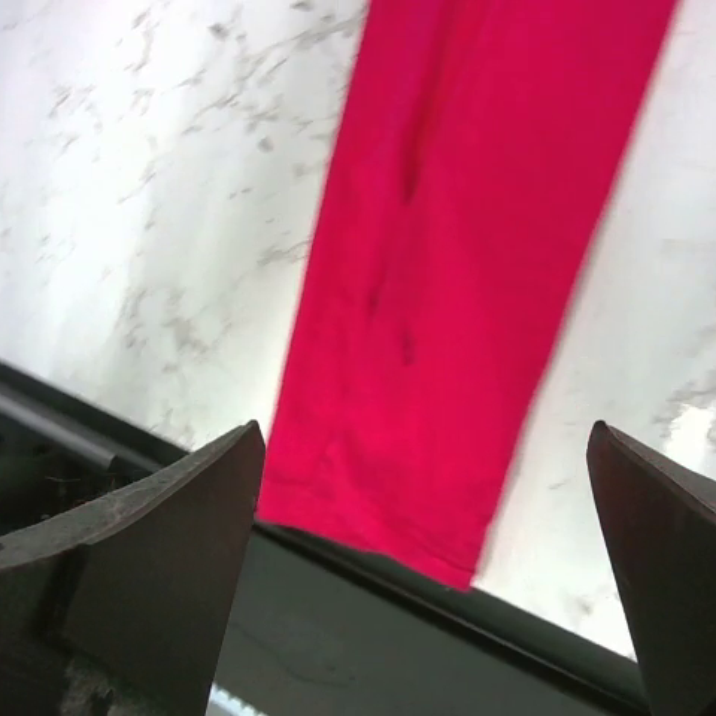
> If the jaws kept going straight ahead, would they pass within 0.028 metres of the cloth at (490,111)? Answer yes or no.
no
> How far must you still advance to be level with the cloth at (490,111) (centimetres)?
24.5 centimetres
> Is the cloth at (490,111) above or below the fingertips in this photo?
above
